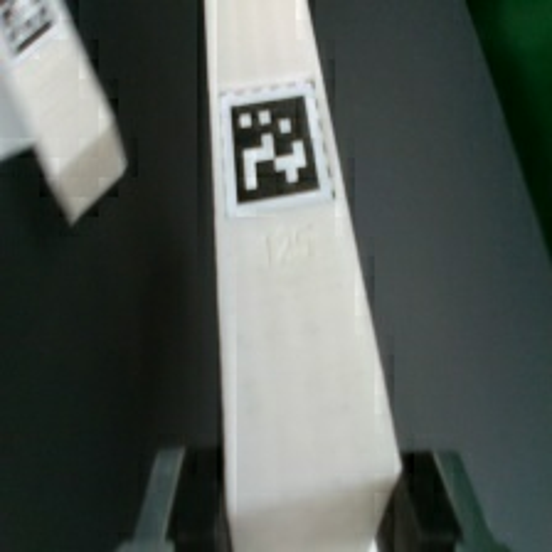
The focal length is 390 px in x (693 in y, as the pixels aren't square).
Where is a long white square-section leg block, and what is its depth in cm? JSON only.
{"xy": [314, 464], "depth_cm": 7.4}
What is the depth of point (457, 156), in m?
0.250
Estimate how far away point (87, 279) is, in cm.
19.7
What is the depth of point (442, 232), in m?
0.238
